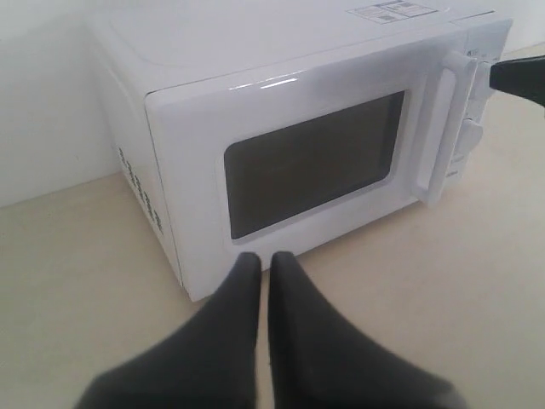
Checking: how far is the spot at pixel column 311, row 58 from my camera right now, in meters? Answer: ~0.384 meters
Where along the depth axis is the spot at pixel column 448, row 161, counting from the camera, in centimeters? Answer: ~49.3 centimeters
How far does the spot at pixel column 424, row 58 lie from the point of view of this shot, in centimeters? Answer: ~42.1 centimeters
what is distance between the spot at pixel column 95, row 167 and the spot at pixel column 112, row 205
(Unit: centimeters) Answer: ~7.2 centimeters
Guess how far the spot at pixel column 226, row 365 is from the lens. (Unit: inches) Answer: ~2.4 inches
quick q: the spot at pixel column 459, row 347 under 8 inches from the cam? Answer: no
